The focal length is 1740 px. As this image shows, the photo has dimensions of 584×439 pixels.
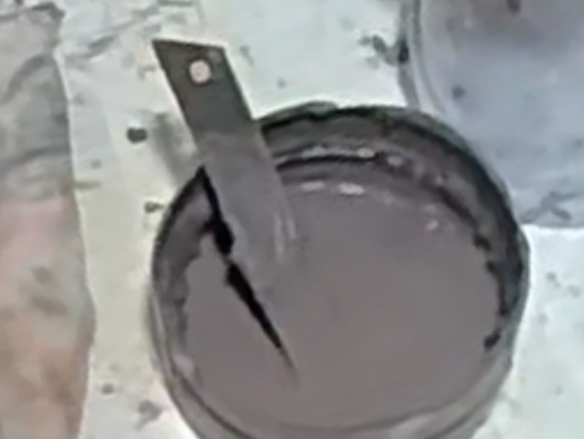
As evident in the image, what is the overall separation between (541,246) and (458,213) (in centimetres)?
2.8

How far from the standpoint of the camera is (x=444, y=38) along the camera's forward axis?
50.9cm

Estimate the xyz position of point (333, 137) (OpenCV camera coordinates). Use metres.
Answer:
(0.011, -0.022, 0.463)

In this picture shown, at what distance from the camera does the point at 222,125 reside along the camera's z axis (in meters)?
0.446

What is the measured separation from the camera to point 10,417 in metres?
0.427

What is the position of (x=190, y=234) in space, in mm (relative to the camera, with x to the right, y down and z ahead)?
(-27, 4, 463)

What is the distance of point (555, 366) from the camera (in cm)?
46.3

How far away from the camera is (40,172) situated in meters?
0.466

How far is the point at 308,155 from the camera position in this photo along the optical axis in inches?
18.45

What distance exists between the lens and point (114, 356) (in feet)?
1.515

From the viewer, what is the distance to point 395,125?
1.504 ft

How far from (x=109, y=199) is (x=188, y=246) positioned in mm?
39

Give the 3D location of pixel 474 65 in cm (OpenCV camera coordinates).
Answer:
(5.4, -4.5, 51.3)

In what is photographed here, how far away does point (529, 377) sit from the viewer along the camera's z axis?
0.459 m
